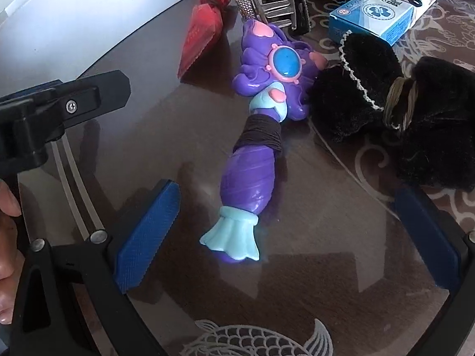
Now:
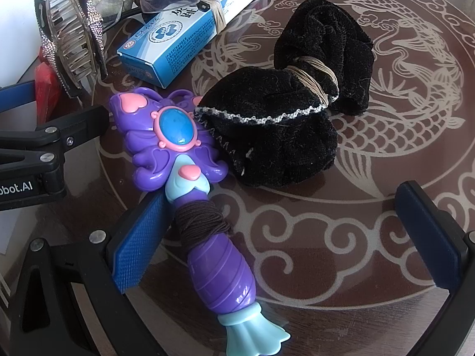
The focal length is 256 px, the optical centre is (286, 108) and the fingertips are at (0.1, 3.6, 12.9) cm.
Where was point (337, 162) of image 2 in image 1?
out of view
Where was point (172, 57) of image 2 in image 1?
[388, 35]
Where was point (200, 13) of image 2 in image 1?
[408, 5]
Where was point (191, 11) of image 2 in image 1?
[395, 1]
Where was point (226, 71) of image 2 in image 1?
[424, 61]
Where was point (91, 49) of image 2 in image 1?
[294, 3]
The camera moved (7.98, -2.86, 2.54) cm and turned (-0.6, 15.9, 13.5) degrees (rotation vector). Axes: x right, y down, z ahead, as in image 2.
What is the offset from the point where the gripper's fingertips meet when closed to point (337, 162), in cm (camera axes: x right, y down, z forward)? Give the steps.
In image 1: out of view, so can't triangulate
Depth by eye ≈ 12.4 cm
Right of the camera ≈ 2.6 cm
Down from the camera ≈ 2.7 cm
Offset = (right, down, depth) - fingertips = (2.6, 2.7, 12.4) - (0.1, 3.6, 12.9) = (2.5, -0.9, -0.5) cm
Would the fingertips close on that exact spot? maybe
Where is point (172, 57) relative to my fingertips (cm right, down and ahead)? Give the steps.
In image 1: (388, 35)
Lens distortion: too large to triangulate
Depth by eye ≈ 14.3 cm
Right of the camera ≈ -7.0 cm
Down from the camera ≈ -3.1 cm
Offset = (right, down, depth) - fingertips = (-7.0, -3.1, 14.3) - (0.1, 3.6, 12.9) = (-7.1, -6.7, 1.4) cm
Would the fingertips close on that exact spot? no
